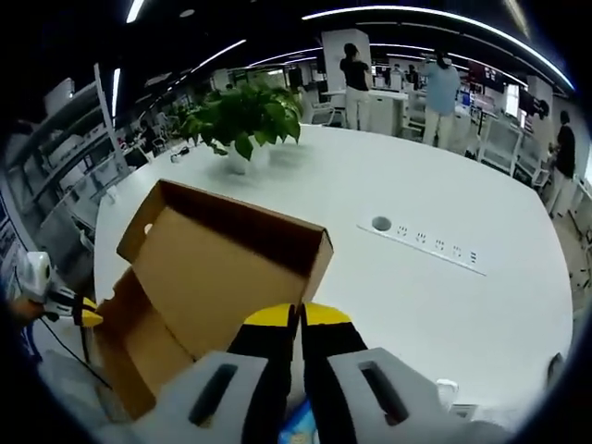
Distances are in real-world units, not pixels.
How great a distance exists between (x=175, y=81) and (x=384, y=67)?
20.654ft

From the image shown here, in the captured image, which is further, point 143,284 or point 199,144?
point 199,144

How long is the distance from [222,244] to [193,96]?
6.816 meters

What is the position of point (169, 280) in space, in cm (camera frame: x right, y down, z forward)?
(-16.0, 7.8, 19.9)

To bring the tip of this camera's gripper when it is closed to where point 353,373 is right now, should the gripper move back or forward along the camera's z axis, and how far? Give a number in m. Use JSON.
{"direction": "back", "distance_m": 0.082}

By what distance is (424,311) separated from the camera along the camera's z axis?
219 mm

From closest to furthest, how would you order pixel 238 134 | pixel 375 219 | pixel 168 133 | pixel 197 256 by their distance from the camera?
1. pixel 197 256
2. pixel 375 219
3. pixel 238 134
4. pixel 168 133

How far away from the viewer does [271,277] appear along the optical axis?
162 mm

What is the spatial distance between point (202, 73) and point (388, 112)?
18.615 feet

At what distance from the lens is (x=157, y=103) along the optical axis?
4204mm

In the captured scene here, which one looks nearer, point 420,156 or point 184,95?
point 420,156

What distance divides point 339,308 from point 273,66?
259.11 inches

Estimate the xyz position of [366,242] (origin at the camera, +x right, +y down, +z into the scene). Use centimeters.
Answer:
(12.7, 4.4, 33.8)

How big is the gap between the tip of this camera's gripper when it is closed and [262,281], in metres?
0.055

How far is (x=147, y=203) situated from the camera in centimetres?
25.7

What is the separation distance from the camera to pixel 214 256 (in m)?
0.194

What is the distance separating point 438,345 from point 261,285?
0.840 feet

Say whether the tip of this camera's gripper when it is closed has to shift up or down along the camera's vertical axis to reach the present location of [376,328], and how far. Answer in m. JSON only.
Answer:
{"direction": "down", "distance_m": 0.095}

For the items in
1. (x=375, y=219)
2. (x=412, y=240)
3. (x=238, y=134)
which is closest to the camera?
(x=412, y=240)

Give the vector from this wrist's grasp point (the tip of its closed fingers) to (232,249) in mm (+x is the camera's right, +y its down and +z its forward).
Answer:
(-77, -24, 62)

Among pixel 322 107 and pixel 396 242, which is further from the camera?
pixel 322 107

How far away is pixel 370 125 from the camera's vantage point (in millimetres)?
2608

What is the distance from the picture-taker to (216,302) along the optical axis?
0.167 meters

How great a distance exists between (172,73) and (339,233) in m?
6.861

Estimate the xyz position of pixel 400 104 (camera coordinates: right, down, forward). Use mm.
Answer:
(1579, -1745, 2320)

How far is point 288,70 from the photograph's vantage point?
467.6 cm

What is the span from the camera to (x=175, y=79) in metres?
4.060
